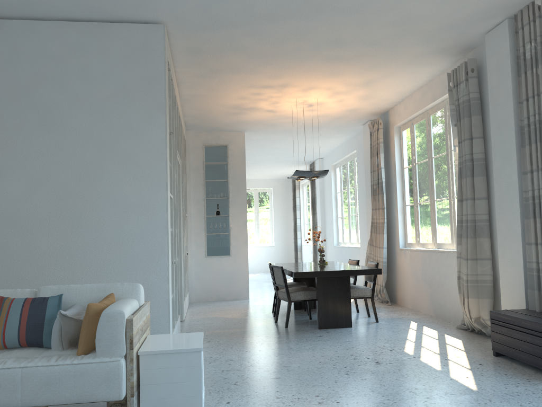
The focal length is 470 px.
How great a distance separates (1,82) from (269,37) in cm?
259

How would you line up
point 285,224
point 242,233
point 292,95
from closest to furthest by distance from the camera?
point 292,95 < point 242,233 < point 285,224

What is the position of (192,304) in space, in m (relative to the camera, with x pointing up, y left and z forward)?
(-1.72, 1.42, 8.49)

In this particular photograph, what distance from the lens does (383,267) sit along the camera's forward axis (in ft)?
25.3

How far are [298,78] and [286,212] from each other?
10.4 metres

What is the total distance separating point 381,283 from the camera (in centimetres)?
784

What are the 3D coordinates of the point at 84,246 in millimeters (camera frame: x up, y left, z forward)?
(-331, 1687, 4243)

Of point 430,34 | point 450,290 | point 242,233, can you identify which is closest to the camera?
point 430,34

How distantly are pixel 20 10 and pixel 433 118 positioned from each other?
5.14 m

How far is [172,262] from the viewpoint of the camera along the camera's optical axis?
4.92 metres

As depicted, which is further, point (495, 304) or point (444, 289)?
point (444, 289)

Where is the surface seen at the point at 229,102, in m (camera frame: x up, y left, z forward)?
(1.63, 0.62, 7.14)

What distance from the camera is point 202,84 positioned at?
6306mm

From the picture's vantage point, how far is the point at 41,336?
3.00m

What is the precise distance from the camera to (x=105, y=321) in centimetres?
266

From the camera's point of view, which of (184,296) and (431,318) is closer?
(431,318)

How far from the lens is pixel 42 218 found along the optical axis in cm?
421

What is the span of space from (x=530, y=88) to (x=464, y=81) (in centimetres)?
102

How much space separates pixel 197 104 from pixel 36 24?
305 cm

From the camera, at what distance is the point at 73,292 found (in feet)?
10.7

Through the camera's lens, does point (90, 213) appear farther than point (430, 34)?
No

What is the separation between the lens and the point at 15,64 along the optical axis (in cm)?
427

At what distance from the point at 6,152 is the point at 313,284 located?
481cm
